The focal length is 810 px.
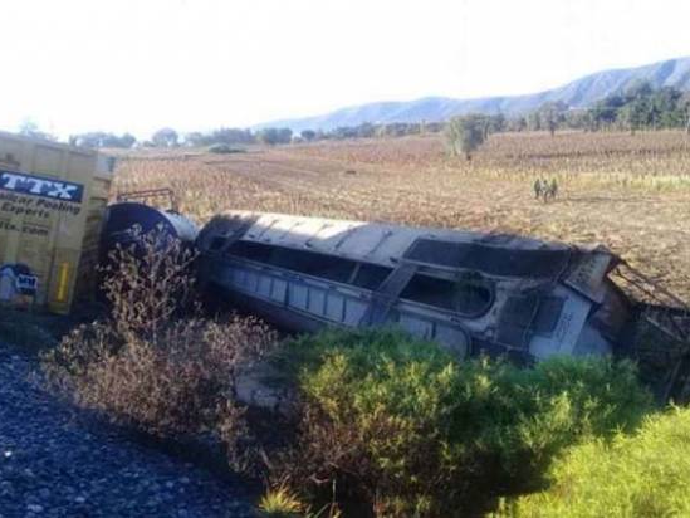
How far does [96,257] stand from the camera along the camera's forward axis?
13.2 m

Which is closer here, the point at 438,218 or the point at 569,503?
the point at 569,503

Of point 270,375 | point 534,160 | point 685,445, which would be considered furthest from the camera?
point 534,160

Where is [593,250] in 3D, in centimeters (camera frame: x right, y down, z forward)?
(284, -9, 926)

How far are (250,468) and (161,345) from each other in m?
1.65

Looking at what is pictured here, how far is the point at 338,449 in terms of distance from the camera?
6203 millimetres

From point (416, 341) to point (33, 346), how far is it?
17.9 feet

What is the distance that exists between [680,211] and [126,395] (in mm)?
18419

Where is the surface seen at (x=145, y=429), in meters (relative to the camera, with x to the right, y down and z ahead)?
(-1.82, 1.55, 7.35)

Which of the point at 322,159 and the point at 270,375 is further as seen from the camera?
the point at 322,159

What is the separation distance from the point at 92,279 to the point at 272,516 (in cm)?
807

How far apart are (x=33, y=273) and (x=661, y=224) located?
48.5ft

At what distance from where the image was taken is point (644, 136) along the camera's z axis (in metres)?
57.2

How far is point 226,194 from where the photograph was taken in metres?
30.6

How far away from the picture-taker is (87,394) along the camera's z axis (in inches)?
304

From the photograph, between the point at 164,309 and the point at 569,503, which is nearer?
the point at 569,503

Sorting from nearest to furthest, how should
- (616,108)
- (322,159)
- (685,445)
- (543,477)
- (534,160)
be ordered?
(685,445) < (543,477) < (534,160) < (322,159) < (616,108)

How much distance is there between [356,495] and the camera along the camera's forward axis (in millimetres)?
6454

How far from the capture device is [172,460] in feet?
23.2

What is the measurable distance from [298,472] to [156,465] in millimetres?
1333

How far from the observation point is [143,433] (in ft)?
24.2

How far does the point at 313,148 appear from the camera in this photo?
76.3 meters

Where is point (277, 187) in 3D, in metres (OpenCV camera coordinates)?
(-2.86, -2.99, 34.10)
